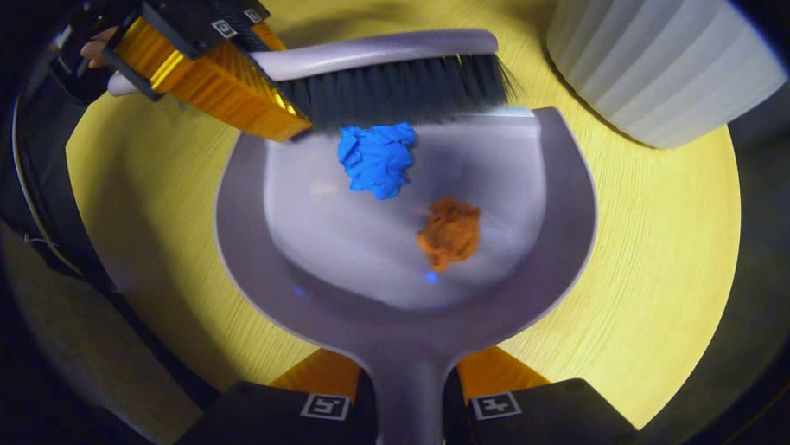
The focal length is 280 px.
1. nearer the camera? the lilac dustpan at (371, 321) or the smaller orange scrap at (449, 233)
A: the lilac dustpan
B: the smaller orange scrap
A: the lilac dustpan
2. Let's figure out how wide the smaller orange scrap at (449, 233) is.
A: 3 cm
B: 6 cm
A: 3 cm
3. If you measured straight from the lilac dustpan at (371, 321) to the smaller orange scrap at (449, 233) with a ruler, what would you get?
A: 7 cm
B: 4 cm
A: 7 cm
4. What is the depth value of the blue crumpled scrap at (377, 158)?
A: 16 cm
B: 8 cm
A: 16 cm
